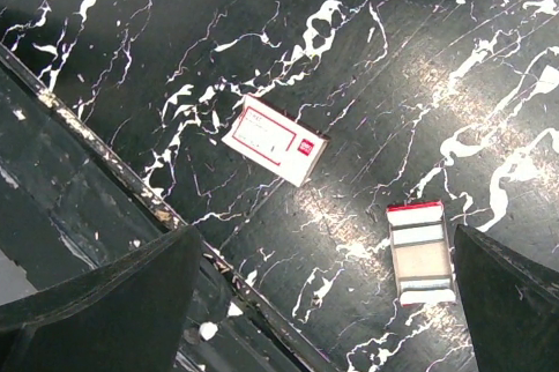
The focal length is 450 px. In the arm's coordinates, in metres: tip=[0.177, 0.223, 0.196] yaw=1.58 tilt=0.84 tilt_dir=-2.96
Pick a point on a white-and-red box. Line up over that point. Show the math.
White-and-red box: at (275, 139)
Going straight down, the gripper lands at: (374, 195)
Offset right in the image ≈ -0.070 m
Offset up in the image ≈ 0.040 m
Image right, in the arm's axes = (cos(yaw), sin(yaw)) = (cos(1.58), sin(1.58)) = (-0.009, 1.000)
Image up, in the arm's axes = (-sin(yaw), cos(yaw)) = (-1.000, -0.009)
Move = offset right × image right + offset up × image up = -0.070 × (-0.009, 1.000) + 0.040 × (-1.000, -0.009) = (-0.039, -0.070) m
New position = tip + move = (0.177, 0.223) + (-0.039, -0.070) = (0.138, 0.153) m
Distance to move = √((-0.039)² + (-0.070)²) = 0.080 m
Already lined up (within 0.02 m)? 0.080 ≥ 0.02, so no
